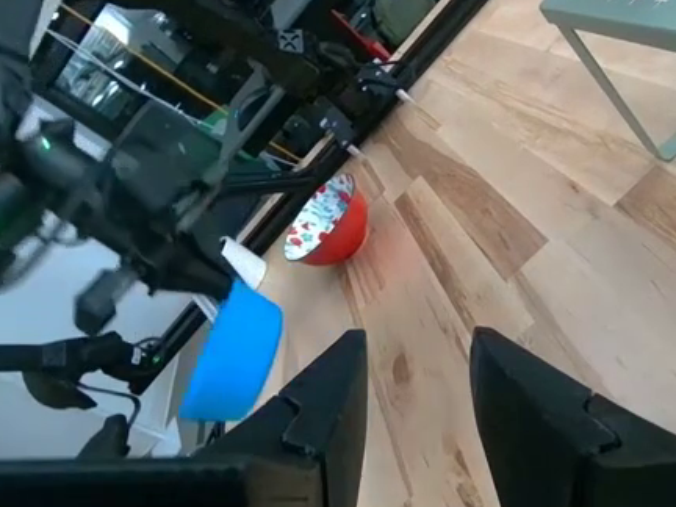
**Question:** distance from camera to point column 542, row 7?
[A] 26 cm
[B] 204 cm
[C] 103 cm
[D] 52 cm
**Answer:** A

**Question:** Estimate, in the real 3D scene, the distance from point column 25, row 415 to point column 534, row 238.
[A] 163 cm
[B] 1504 cm
[C] 341 cm
[D] 717 cm
**Answer:** C

**Question:** Is it the case that point column 304, row 334 is closer to the camera than point column 89, row 143?
[A] Yes
[B] No
**Answer:** A

**Question:** Tell which is farther away: point column 304, row 252 or point column 25, row 415.
[A] point column 25, row 415
[B] point column 304, row 252
**Answer:** A

**Question:** Depth estimate for point column 534, row 238, please.
[A] 17 cm
[B] 37 cm
**Answer:** B

**Question:** How far away does point column 445, row 154 sit from the point where this was shot?
[A] 56 cm
[B] 5 cm
[C] 26 cm
[D] 12 cm
**Answer:** A

